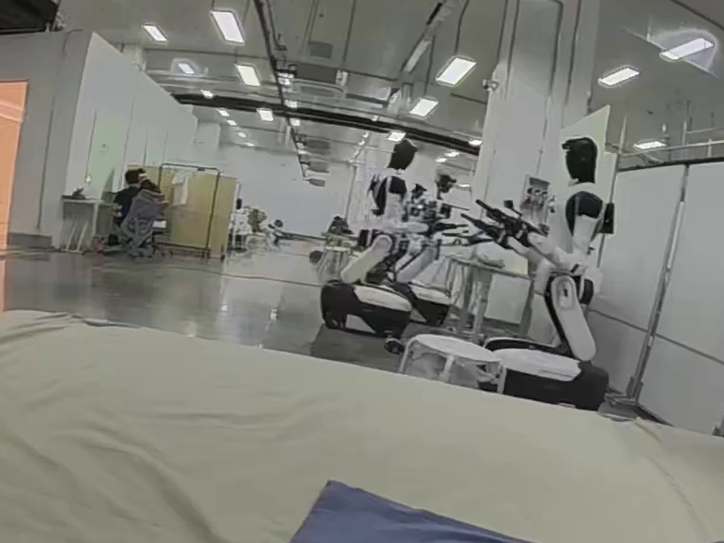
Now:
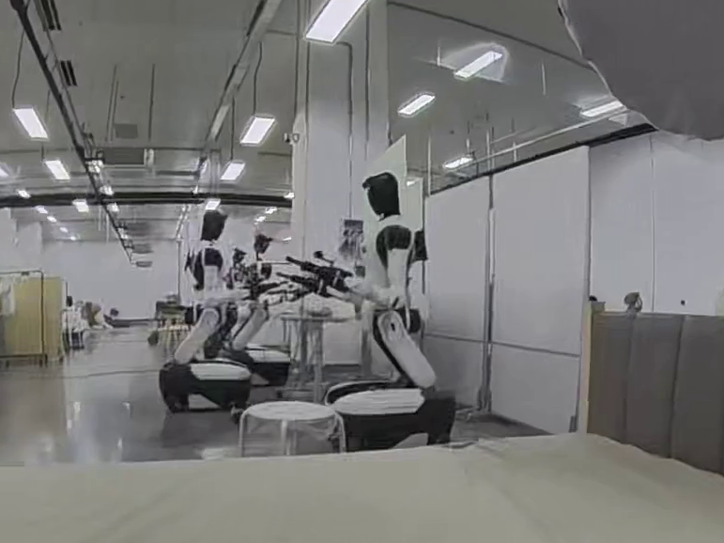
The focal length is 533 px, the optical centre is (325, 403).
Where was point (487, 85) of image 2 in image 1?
[694, 73]
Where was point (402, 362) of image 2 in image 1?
[566, 329]
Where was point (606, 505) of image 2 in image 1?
out of view
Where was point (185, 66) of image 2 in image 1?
out of view
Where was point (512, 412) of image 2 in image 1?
[657, 409]
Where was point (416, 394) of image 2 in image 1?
[573, 364]
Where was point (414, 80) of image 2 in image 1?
[621, 51]
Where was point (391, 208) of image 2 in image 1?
[586, 174]
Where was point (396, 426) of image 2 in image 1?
[547, 390]
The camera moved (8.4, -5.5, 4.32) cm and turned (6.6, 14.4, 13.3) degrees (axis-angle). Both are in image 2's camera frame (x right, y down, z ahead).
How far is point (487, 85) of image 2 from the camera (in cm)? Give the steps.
Match in image 1: (694, 73)
Lens distortion: too large to triangulate
Depth ≈ 788.1 cm
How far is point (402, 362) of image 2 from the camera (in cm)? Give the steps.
Match in image 1: (566, 329)
Lens distortion: too large to triangulate
Depth ≈ 296.2 cm
